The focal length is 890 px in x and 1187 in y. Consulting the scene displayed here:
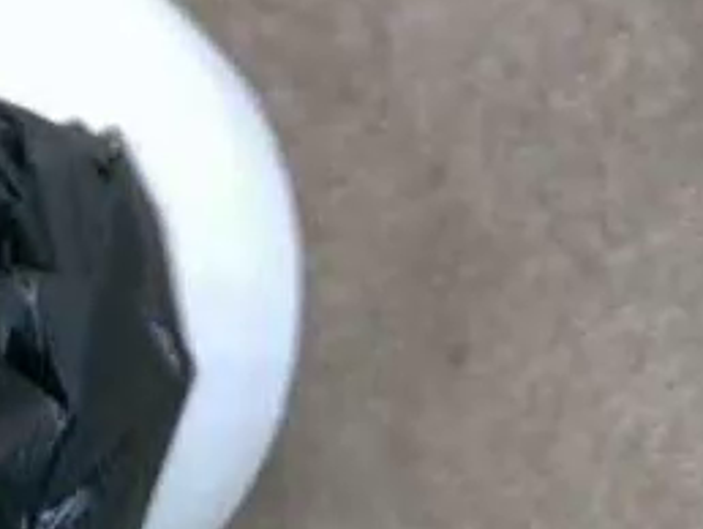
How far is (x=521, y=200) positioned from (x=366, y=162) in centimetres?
7.0

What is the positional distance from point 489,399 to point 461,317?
1.10 inches

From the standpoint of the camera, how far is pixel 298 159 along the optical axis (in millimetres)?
405

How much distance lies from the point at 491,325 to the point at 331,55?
0.117 metres

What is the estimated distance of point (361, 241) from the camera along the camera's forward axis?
0.393 m

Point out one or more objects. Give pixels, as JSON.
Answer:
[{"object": "bin", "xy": [213, 186]}]

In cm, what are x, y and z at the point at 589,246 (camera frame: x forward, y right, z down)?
(36.3, 9.7, -0.6)

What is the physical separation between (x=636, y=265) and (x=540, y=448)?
0.221ft

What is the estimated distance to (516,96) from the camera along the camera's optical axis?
1.235ft

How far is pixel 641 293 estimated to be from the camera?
14.00 inches

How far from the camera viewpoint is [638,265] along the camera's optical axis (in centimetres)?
35.6

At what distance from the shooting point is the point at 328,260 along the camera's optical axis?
0.397 meters

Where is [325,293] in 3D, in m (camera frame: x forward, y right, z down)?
(0.397, -0.012, 0.009)

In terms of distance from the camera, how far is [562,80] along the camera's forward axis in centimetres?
37.1

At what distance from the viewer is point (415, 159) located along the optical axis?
388 mm
